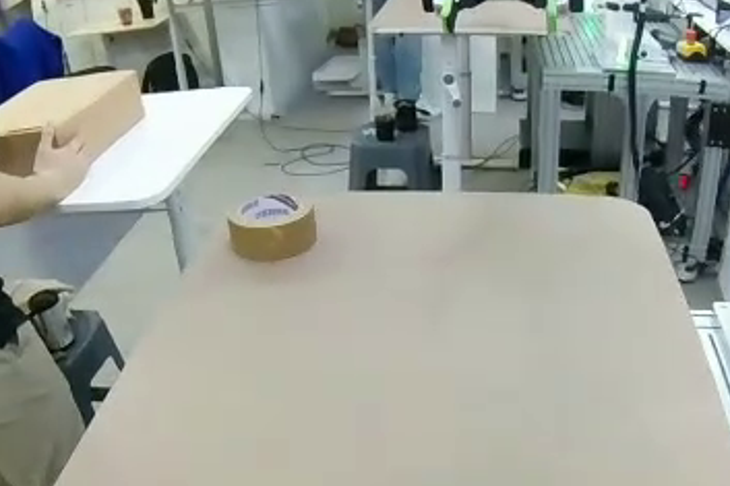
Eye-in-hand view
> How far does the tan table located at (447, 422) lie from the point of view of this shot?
66 centimeters.
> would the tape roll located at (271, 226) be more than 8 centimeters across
Yes.
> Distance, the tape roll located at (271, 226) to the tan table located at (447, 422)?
37 centimeters.
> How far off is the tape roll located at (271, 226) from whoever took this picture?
91 centimeters.
